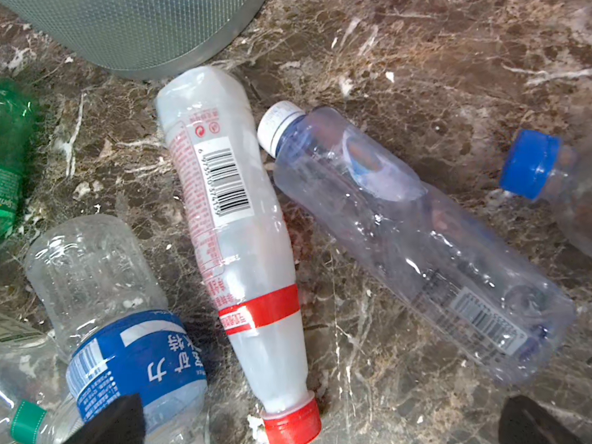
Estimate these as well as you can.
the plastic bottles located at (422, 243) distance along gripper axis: 3 in
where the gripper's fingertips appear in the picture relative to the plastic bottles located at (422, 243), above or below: below
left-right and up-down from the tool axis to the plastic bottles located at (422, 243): right 2 in / up 0 in
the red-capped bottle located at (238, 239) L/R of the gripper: left
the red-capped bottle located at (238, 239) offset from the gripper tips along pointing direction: 4 in
